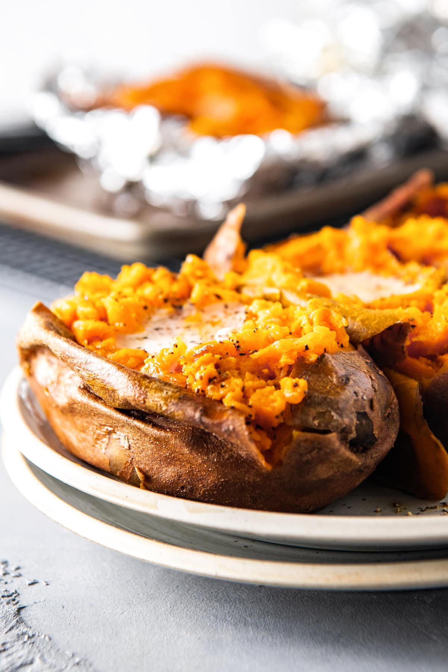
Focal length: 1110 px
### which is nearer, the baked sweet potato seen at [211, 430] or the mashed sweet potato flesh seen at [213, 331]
baked sweet potato

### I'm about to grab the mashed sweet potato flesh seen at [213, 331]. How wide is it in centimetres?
5.3

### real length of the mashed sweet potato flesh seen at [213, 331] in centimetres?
10.5

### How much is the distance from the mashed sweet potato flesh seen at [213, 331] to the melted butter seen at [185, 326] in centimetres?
1.3

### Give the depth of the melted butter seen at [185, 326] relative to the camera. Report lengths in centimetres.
40.3

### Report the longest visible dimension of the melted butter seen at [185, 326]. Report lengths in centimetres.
4.7

